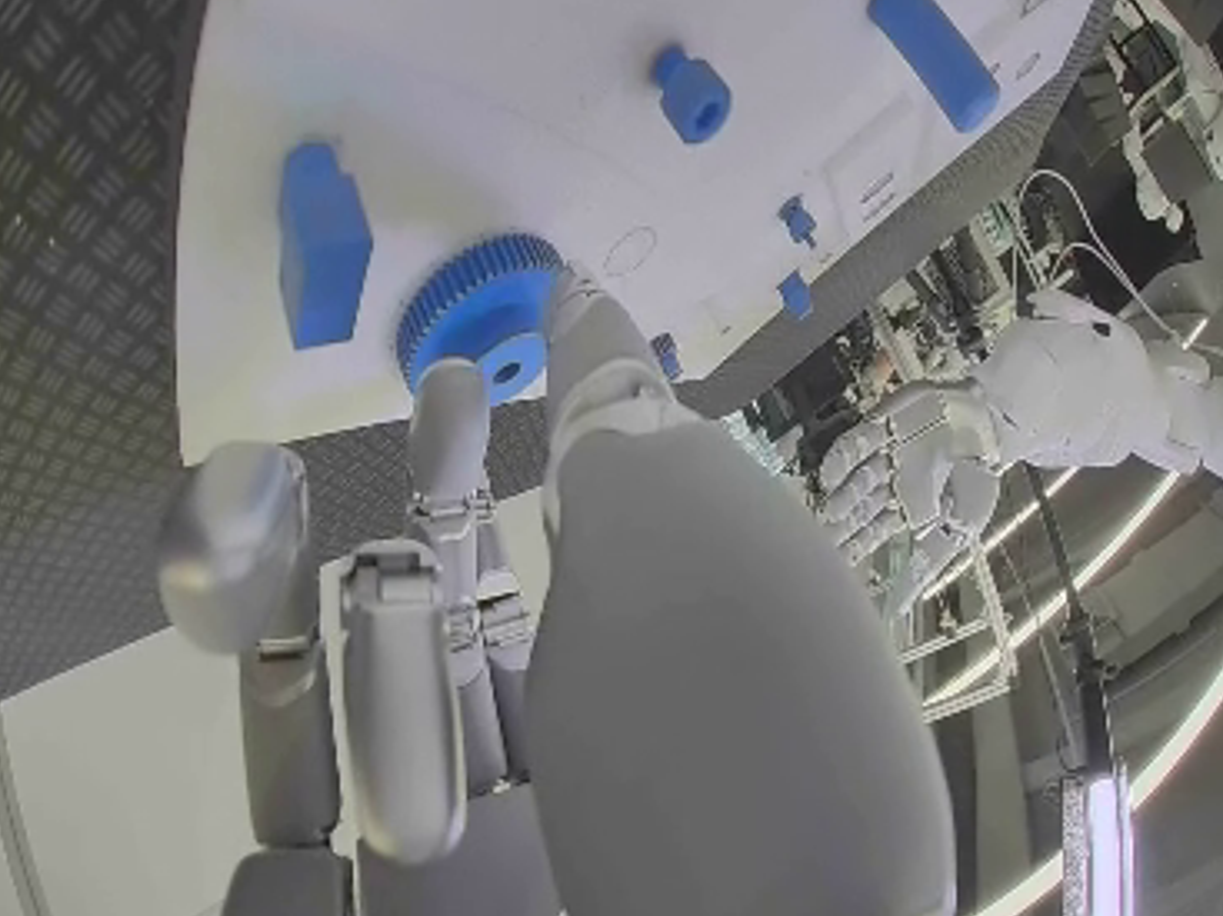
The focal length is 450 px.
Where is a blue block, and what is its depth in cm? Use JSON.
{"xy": [328, 244], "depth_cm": 5.8}
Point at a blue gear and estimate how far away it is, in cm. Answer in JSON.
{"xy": [484, 304], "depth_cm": 12.0}
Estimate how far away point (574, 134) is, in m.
0.099
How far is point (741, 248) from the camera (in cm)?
21.2
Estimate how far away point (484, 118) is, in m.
0.082
